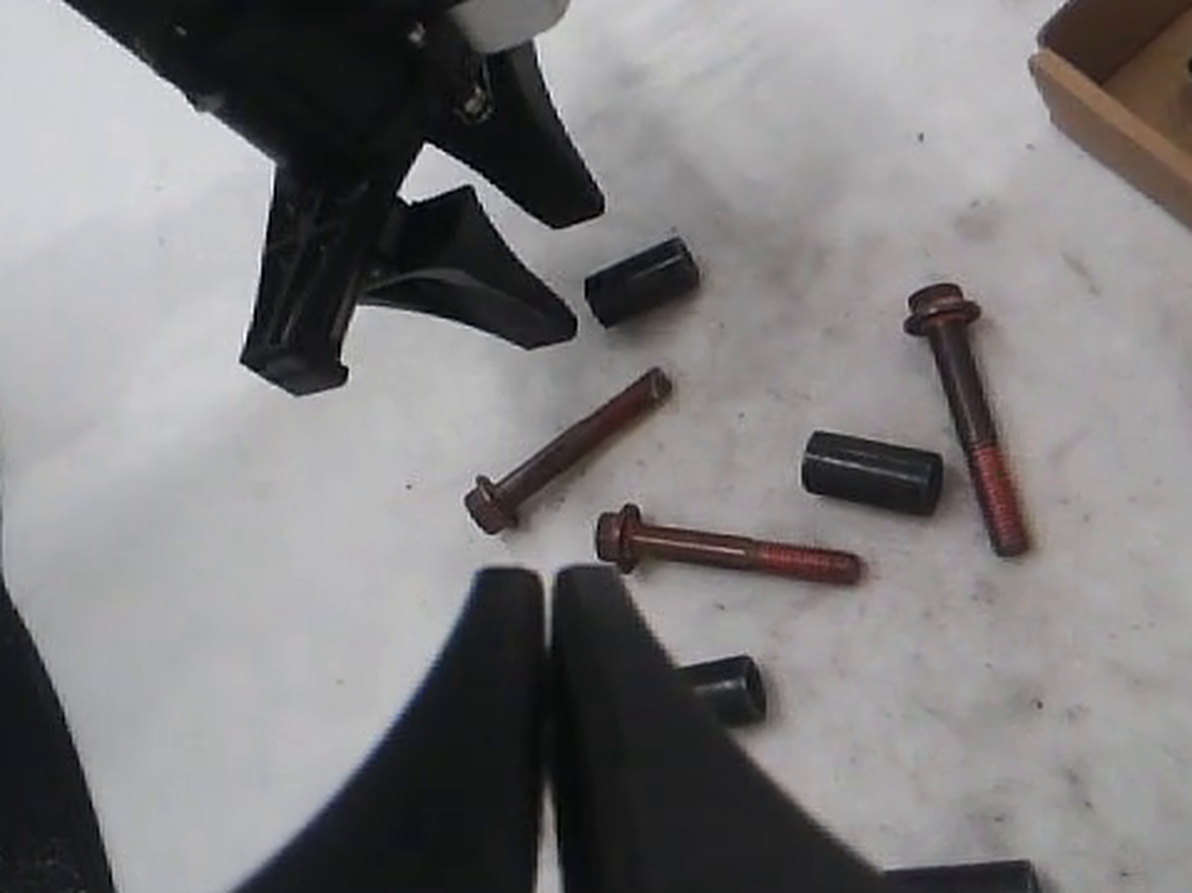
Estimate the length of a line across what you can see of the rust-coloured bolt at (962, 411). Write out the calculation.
True size ≈ 7.0 cm
Opposite edges: (935, 284), (991, 542)
Size in pixels = √((991 − 935)² + (542 − 284)²) = 264 px
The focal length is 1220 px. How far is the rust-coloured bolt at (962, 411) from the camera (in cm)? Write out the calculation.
Distance = focal length × true size ÷ size in pixels = 1220 × 7.0 ÷ 264 = 32.3 cm
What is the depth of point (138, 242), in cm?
50.5
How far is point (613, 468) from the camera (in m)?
0.374
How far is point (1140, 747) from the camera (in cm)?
28.8
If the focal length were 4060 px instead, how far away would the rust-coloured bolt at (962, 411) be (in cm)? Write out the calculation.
Distance = focal length × true size ÷ size in pixels = 4060 × 7.0 ÷ 264 = 107.7 cm
